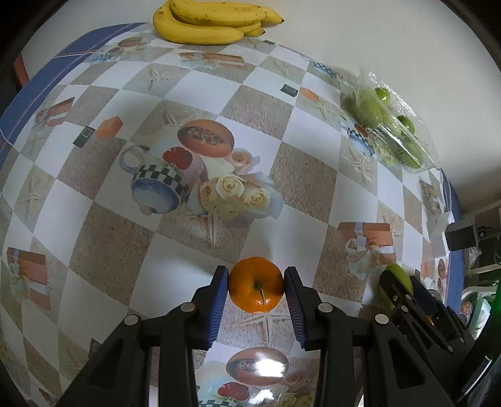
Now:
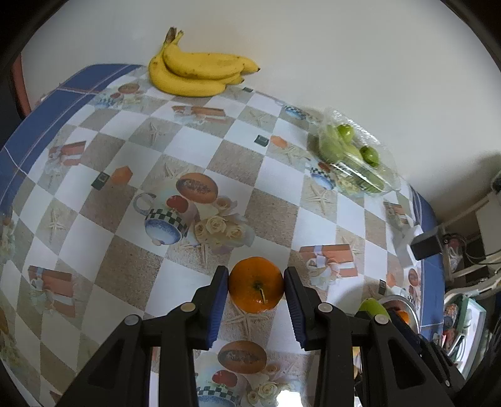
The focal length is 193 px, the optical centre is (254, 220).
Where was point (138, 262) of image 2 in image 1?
[120, 238]
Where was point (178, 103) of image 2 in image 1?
[187, 50]
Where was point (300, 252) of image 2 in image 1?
[338, 229]
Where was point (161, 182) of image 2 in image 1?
[158, 132]
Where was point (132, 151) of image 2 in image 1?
[126, 100]
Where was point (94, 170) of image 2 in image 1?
[79, 125]
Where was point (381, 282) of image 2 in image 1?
[416, 272]
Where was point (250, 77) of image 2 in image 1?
[271, 30]
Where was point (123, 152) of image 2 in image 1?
[115, 102]
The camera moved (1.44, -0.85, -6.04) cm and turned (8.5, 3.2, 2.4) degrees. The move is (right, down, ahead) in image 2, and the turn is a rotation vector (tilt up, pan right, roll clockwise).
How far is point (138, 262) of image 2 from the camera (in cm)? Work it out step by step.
Same point in image 1: (120, 238)
Lens distortion: too large to triangulate
Estimated depth ~ 17.0 cm
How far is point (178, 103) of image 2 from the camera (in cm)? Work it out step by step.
Same point in image 1: (187, 50)
Lens distortion: too large to triangulate
Estimated depth ~ 27.3 cm
